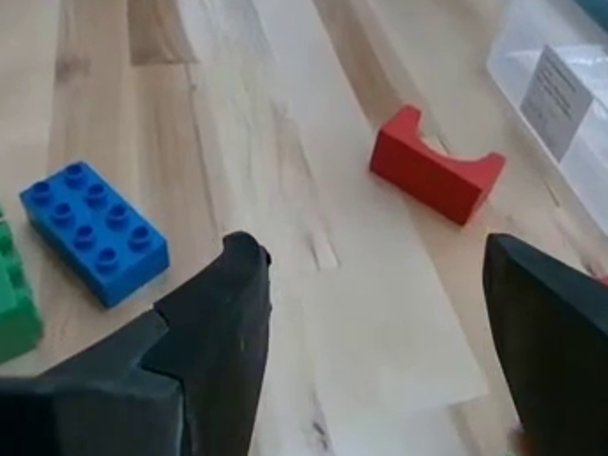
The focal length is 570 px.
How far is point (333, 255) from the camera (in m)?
0.272
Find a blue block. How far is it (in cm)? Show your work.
Pixel: (108, 243)
Edges: (63, 258), (126, 201)
Apparent size = sqrt((126 - 63)^2 + (258 - 201)^2) = 85 px
Actual size: about 3.4 cm
Distance = focal length * actual size / apparent size = 570 * 3.4 / 85 = 22.8 cm
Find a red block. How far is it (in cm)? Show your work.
Pixel: (446, 181)
Edges: (378, 132), (486, 193)
Apparent size = sqrt((486 - 378)^2 + (193 - 132)^2) = 124 px
Actual size: about 6.2 cm
Distance = focal length * actual size / apparent size = 570 * 6.2 / 124 = 28.5 cm
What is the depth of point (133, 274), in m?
0.238
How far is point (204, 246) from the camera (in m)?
0.266
